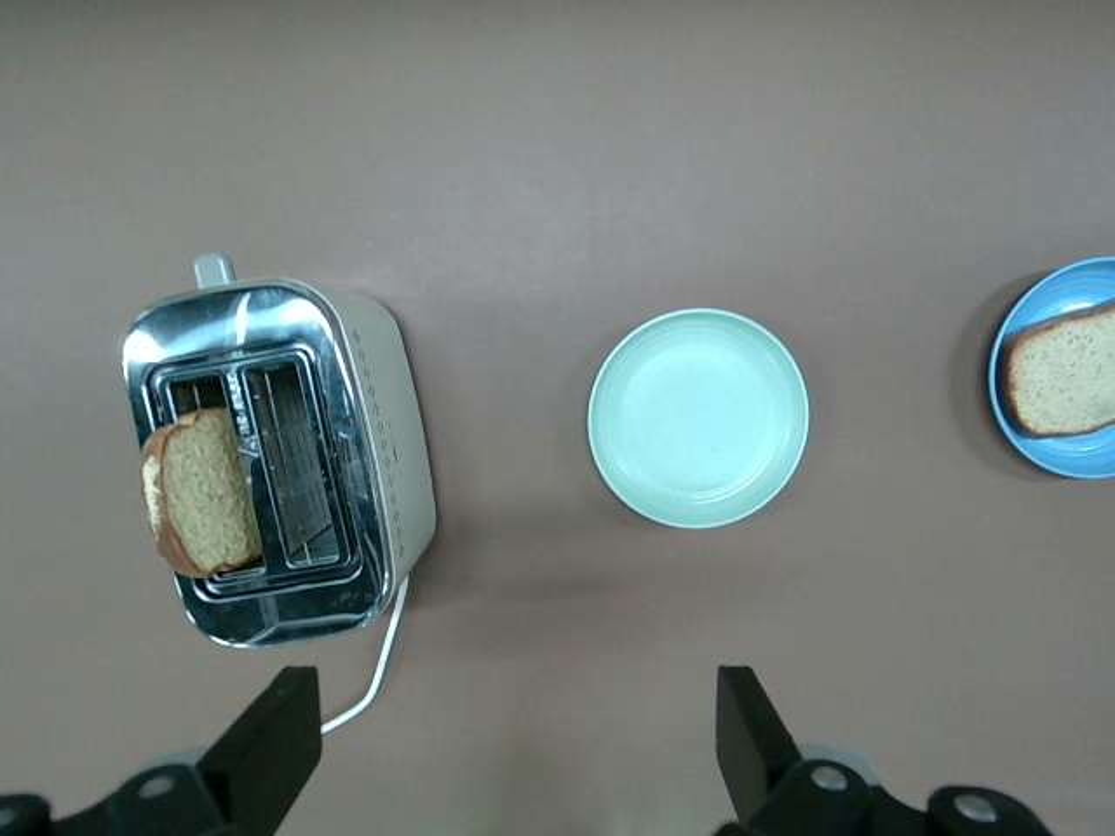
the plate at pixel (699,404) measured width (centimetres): 20
